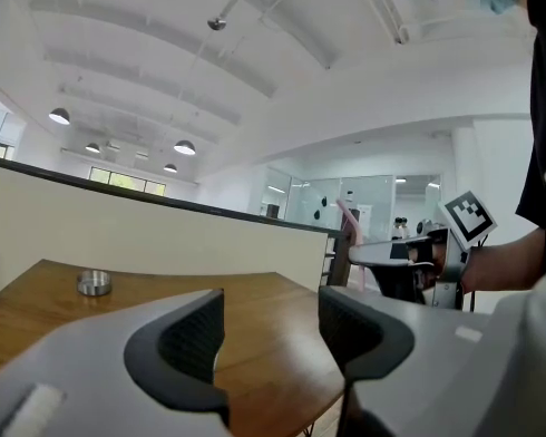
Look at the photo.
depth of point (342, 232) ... 1.7 m
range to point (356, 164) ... 3.6 m
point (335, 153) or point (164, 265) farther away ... point (335, 153)
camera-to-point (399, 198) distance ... 3.3 m
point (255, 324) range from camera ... 0.4 m
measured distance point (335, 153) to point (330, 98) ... 1.9 m
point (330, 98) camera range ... 2.0 m
